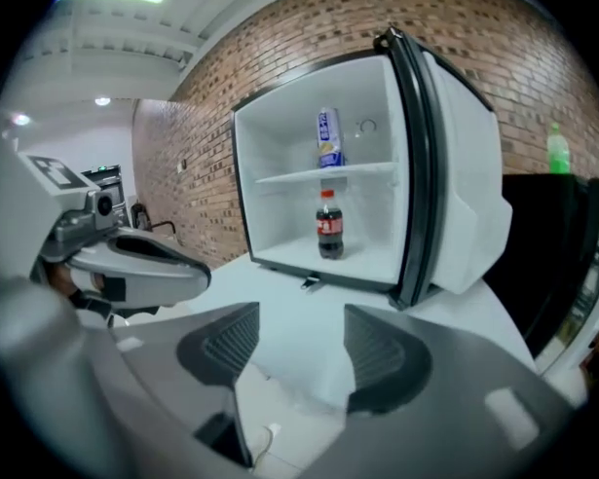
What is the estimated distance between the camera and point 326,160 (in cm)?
28.3

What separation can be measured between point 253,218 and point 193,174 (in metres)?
1.291

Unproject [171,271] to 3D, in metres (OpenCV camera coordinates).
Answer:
(-0.086, 0.022, 0.081)

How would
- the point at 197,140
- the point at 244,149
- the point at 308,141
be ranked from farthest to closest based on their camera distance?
1. the point at 197,140
2. the point at 308,141
3. the point at 244,149

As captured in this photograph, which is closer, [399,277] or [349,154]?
[399,277]

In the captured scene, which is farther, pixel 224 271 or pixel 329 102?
pixel 224 271

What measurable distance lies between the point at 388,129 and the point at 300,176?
0.284 meters

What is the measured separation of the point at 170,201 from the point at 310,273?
2.389 m

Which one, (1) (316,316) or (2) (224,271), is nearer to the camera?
(1) (316,316)

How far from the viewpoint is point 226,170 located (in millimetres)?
923

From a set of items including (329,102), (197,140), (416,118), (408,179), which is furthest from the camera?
(197,140)

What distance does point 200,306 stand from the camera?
32.2 cm

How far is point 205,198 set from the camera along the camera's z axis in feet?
3.793

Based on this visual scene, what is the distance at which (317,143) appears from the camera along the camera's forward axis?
0.428 meters

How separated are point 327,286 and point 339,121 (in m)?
0.376

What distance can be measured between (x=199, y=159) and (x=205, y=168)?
0.516ft

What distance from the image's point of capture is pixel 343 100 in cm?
26.8

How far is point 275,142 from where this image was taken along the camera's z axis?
1.440ft

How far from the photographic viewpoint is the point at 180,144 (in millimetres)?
1153

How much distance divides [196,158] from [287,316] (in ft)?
4.906

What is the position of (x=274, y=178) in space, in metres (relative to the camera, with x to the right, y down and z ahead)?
(-0.065, -0.156, 0.358)

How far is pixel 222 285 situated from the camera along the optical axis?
1.306 ft

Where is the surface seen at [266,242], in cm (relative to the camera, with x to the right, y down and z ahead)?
(-10.5, 1.1, 45.9)
